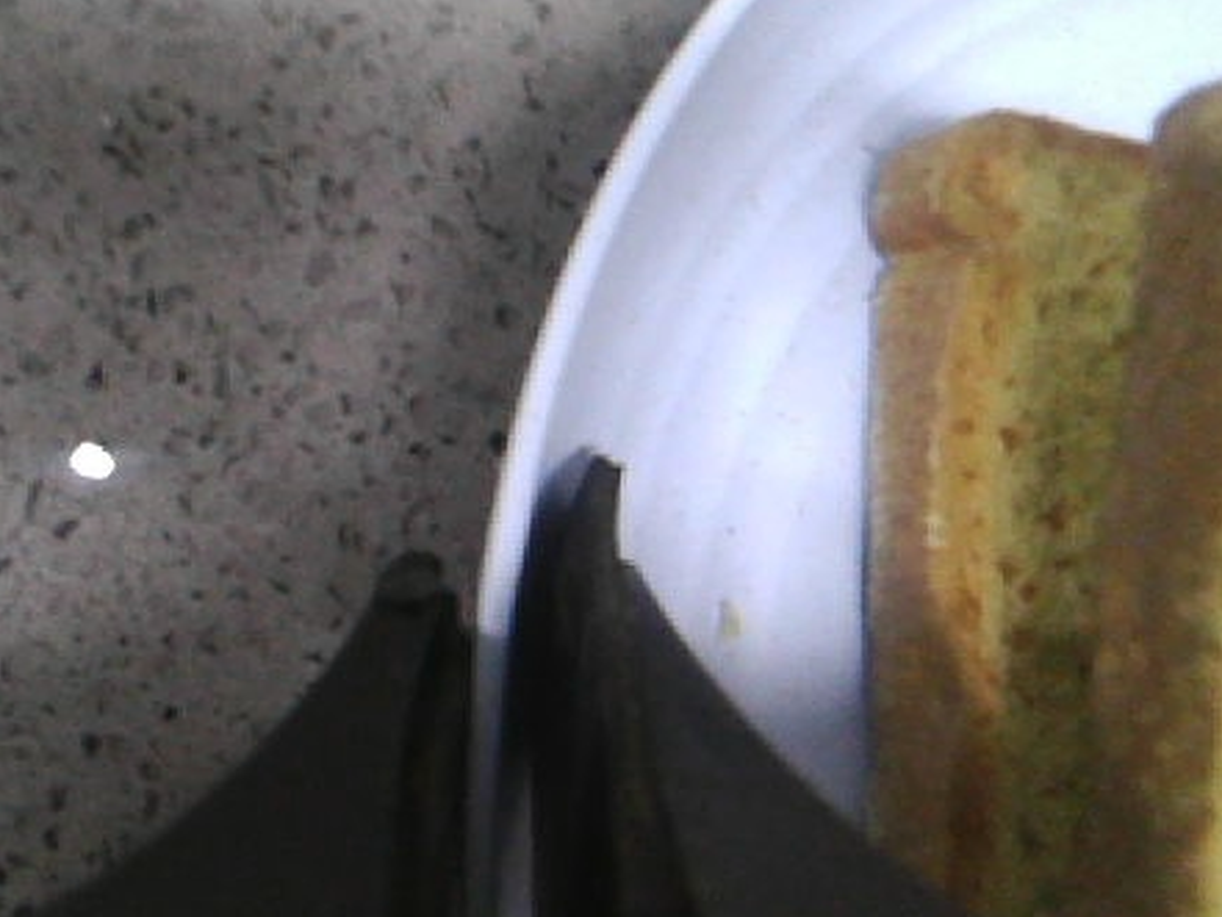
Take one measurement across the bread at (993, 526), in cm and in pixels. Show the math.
True span: about 2.3 cm
Edge pixels: (873, 514), (1096, 537)
Apparent span = sqrt((1096 - 873)^2 + (537 - 514)^2) = 224 px
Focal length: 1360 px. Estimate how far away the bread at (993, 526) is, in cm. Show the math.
Depth = focal length * true span / apparent span = 1360 * 2.3 / 224 = 14.0 cm
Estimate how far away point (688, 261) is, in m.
0.143
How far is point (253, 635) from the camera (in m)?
0.135
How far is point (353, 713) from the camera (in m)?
0.091
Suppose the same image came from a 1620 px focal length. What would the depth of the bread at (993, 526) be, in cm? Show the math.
Depth = focal length * true span / apparent span = 1620 * 2.3 / 224 = 16.6 cm
